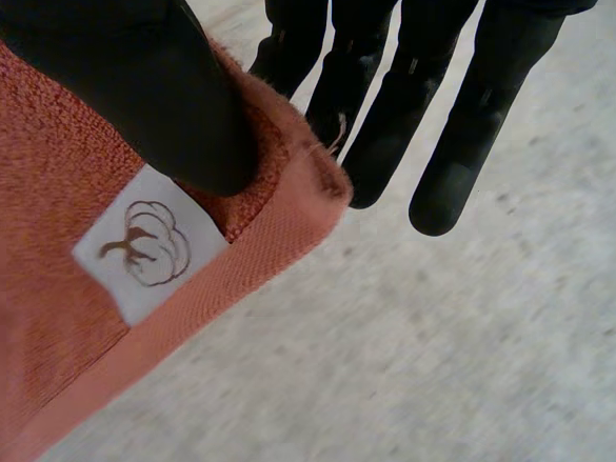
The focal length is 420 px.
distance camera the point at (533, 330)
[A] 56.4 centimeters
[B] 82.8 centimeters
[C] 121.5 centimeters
[A] 56.4 centimeters
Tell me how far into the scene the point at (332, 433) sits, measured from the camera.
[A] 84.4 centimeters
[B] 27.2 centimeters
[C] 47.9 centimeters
[C] 47.9 centimeters
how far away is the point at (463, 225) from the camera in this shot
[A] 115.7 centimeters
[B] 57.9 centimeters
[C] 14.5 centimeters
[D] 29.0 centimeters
[B] 57.9 centimeters
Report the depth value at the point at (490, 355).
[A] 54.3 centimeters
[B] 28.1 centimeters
[A] 54.3 centimeters
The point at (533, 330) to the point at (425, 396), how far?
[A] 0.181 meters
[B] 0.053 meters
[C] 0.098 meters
[A] 0.181 meters
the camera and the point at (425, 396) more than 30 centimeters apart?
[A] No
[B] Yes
[B] Yes
